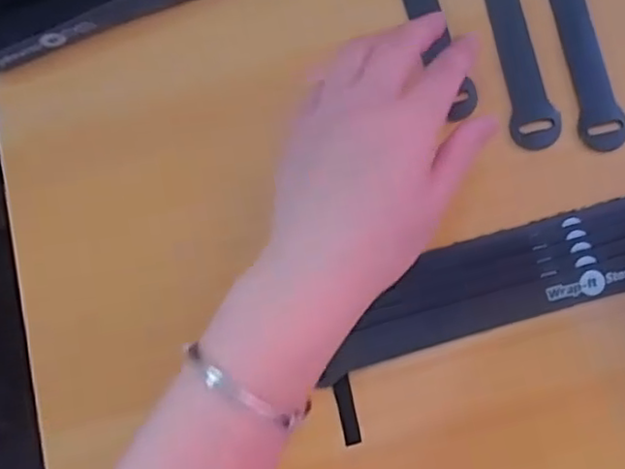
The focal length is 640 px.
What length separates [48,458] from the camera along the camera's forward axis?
37.6 centimetres

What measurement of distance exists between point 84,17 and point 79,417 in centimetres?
22.3

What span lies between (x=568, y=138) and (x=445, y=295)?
10.8 centimetres

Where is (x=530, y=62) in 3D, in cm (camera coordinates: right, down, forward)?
(12.2, -9.6, 33.5)

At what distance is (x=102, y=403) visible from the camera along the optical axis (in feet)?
1.31

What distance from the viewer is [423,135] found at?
0.890ft

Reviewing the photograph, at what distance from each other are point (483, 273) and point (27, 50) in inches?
11.50

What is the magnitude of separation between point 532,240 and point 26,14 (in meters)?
0.32

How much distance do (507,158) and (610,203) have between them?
2.39 inches

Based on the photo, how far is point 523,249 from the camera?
32.2cm

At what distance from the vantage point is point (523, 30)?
34.0cm

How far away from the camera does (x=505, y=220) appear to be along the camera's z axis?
1.075 ft

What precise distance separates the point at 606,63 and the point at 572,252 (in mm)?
109

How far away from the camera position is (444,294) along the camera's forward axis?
13.19 inches

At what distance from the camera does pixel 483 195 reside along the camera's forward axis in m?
0.33

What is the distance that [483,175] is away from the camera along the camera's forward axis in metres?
0.33

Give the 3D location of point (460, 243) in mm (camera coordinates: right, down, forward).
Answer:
(80, 5, 331)

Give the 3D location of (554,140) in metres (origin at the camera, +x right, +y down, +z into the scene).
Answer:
(0.132, -0.051, 0.326)
